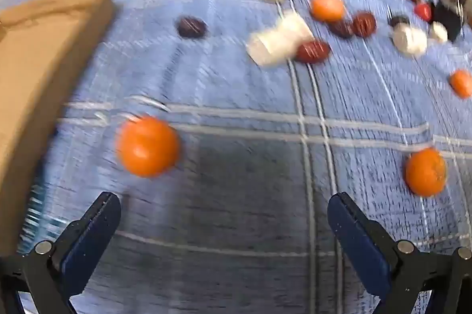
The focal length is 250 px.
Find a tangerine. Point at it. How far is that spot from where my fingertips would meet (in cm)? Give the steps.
Where the fingertips would meet: at (224, 185), depth ≈ 13.1 cm
Tangerine: at (146, 145), depth ≈ 11.7 cm
Forward = object depth - fingertip depth = 11.7 - 13.1 = -1.4 cm
Right of the fingertips ≈ -3.8 cm
Down from the fingertips ≈ -2.3 cm
Total distance = √(forward² + right² + down²) = √((-1.4)² + (-3.8)² + (-2.3)²) = 4.7 cm
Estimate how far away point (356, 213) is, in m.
0.08
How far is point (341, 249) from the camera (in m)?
0.11
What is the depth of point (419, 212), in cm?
11.7
